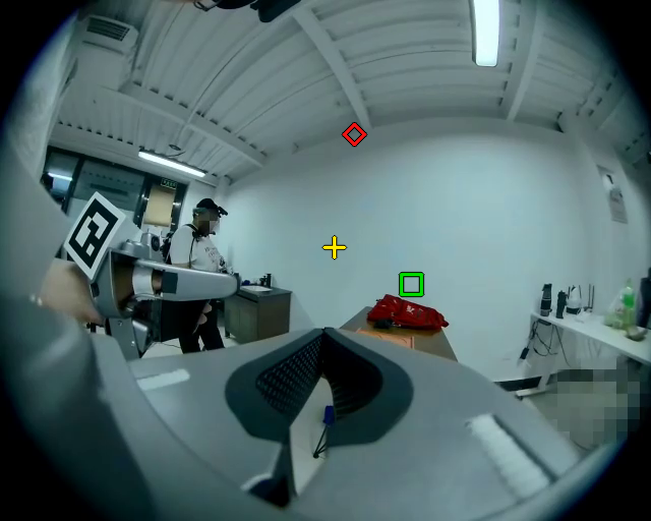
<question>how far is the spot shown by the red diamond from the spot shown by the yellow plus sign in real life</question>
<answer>Roughly 1.37 metres.</answer>
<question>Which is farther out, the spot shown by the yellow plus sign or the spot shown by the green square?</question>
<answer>That's the spot shown by the yellow plus sign.</answer>
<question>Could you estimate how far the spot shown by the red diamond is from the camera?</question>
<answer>Somewhere near 1.52 metres.</answer>
